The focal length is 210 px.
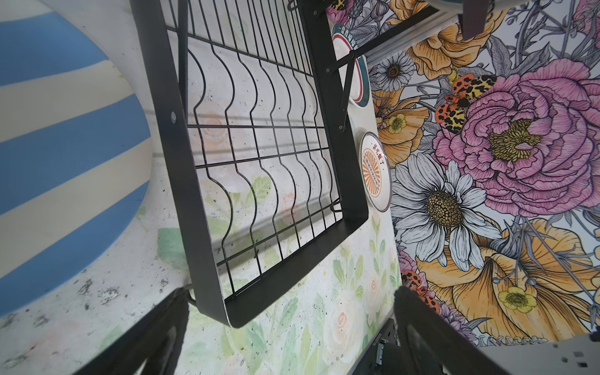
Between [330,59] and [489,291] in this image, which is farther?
[489,291]

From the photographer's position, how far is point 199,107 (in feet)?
0.75

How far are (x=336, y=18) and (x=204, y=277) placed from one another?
2.226 ft

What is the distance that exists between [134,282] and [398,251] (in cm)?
74.7

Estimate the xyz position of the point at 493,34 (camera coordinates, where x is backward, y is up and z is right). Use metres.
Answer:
(-0.554, 0.358, 0.530)

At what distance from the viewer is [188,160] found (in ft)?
0.50

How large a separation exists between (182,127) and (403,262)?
2.544ft

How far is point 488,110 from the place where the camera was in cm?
56.2

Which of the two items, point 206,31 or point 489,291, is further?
point 489,291

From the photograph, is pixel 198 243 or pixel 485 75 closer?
pixel 198 243

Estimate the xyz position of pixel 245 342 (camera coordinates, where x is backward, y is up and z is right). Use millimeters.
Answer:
(-236, -169, -53)

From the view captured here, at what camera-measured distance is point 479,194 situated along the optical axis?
57.6 cm

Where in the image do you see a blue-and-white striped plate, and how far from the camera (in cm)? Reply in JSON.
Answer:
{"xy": [65, 156], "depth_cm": 15.0}

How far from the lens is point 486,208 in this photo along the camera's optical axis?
56.7cm

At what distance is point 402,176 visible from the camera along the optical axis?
0.71 metres

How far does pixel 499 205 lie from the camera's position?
1.808 ft

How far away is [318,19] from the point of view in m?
0.36

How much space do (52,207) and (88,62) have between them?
10.6 centimetres
